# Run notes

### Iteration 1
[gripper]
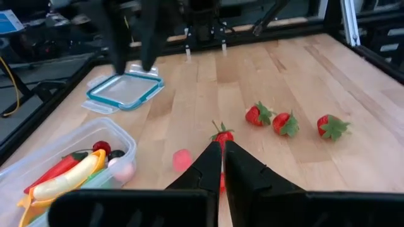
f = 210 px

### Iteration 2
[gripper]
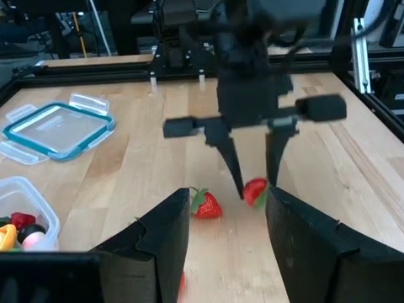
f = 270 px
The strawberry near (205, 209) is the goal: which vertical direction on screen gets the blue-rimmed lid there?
down
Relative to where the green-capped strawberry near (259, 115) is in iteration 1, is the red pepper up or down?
down
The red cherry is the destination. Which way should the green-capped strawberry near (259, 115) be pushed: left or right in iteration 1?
left
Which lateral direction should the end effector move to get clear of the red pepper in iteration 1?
right
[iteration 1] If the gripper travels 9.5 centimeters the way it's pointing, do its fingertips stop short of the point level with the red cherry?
yes
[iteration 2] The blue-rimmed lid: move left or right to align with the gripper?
right
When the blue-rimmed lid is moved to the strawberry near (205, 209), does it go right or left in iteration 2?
right
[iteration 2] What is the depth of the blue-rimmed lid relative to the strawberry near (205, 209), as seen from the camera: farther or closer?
farther
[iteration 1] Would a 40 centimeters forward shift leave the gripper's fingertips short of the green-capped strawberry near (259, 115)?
no
